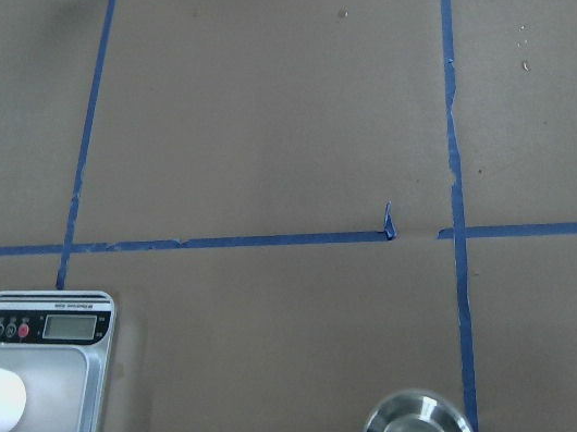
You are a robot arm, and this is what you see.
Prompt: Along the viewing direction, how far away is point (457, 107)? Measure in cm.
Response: 47.3

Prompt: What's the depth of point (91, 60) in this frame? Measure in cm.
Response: 61.7

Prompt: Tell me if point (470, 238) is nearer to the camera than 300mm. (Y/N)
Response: N

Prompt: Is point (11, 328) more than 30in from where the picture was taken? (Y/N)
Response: N

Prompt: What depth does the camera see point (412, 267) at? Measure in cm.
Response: 43.3

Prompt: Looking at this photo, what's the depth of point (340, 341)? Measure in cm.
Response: 42.7

